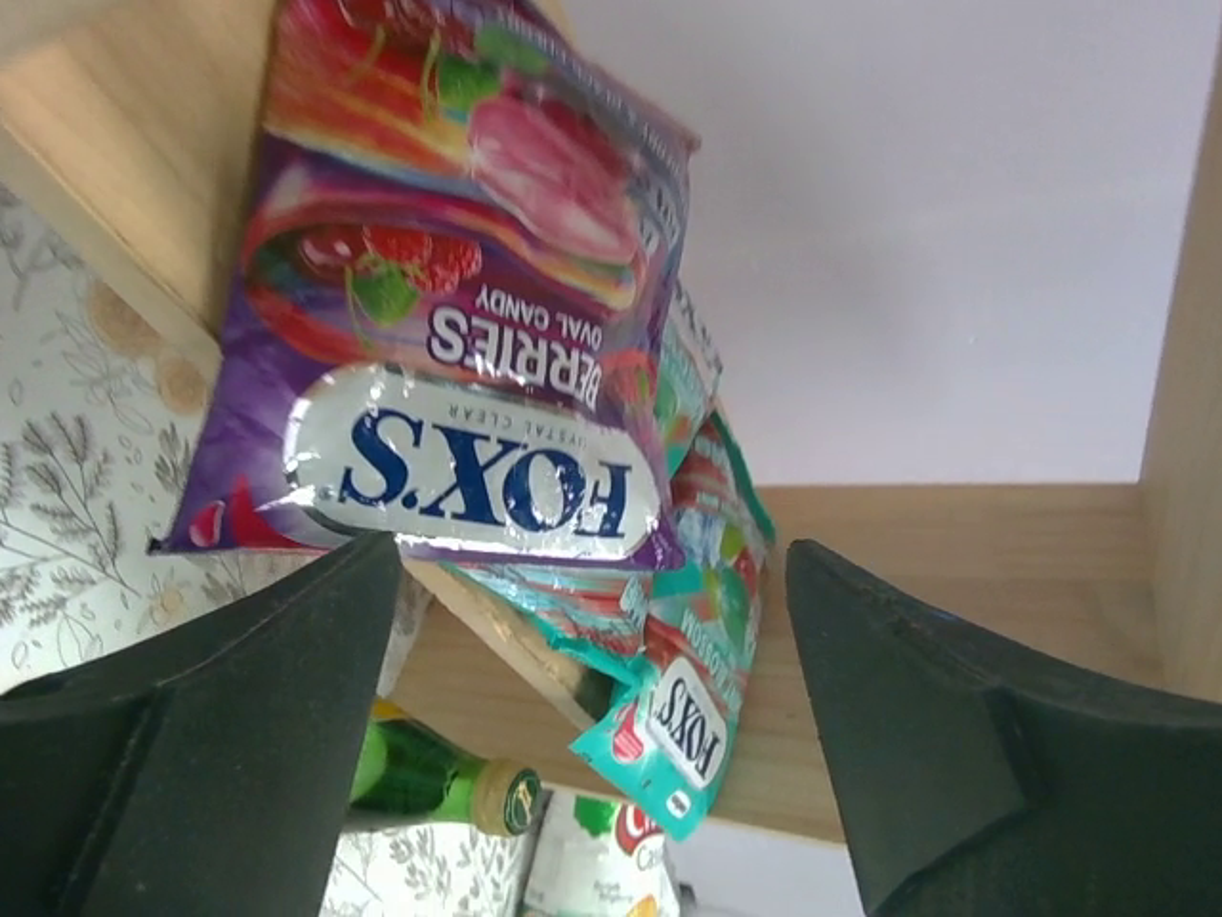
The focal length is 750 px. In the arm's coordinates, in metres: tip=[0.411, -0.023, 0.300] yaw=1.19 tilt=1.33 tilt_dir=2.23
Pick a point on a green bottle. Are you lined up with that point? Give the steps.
Green bottle: pixel (413, 778)
Spot straight below the gripper: (457, 554)
Gap right in the image: about 0.119 m, ignoring height (the point only appears left of the landing spot because of the viewpoint)
Gap up in the image: about -0.092 m
Image right, in the arm's axes = (cos(yaw), sin(yaw)) = (cos(1.19), sin(1.19)) = (0.372, 0.928)
Image up, in the arm's axes = (-sin(yaw), cos(yaw)) = (-0.928, 0.372)
Move = gap right * image right + gap up * image up = 0.119 * (0.372, 0.928) + (-0.092) * (-0.928, 0.372) = (0.130, 0.076) m
New position = tip + move = (0.411, -0.023) + (0.130, 0.076) = (0.541, 0.053) m
Length of the move = sqrt(0.130^2 + 0.076^2) = 0.151 m
Lined up (within 0.02 m)? 0.151 >= 0.02, so no
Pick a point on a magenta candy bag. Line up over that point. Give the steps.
Magenta candy bag: pixel (451, 287)
Spot straight below the gripper: (457, 554)
Gap right in the image: about -0.011 m
Gap up in the image: about 0.056 m
Image right, in the arm's axes = (cos(yaw), sin(yaw)) = (cos(1.19), sin(1.19)) = (0.372, 0.928)
Image up, in the arm's axes = (-sin(yaw), cos(yaw)) = (-0.928, 0.372)
Move = gap right * image right + gap up * image up = -0.011 * (0.372, 0.928) + 0.056 * (-0.928, 0.372) = (-0.056, 0.011) m
New position = tip + move = (0.411, -0.023) + (-0.056, 0.011) = (0.355, -0.012) m
Length of the move = sqrt((-0.056)^2 + 0.011^2) = 0.057 m
Lined up before the move (within 0.02 m)? 0.057 >= 0.02, so no
